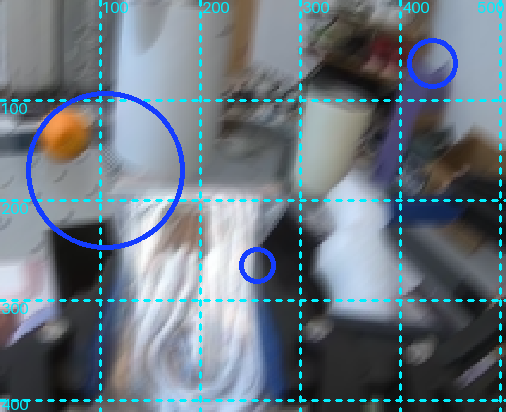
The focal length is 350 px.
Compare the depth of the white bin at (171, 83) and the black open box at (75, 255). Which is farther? white bin
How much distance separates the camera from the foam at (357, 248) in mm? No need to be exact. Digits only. 157
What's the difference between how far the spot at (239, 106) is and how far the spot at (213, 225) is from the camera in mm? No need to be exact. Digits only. 1742
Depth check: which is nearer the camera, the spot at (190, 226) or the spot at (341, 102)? spot at (190, 226)
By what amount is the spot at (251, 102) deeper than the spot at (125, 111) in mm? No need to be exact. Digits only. 1486
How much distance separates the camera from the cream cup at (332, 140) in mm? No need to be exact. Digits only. 383
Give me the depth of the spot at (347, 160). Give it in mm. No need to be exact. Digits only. 404
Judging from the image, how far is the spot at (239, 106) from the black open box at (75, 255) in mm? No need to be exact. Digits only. 1760
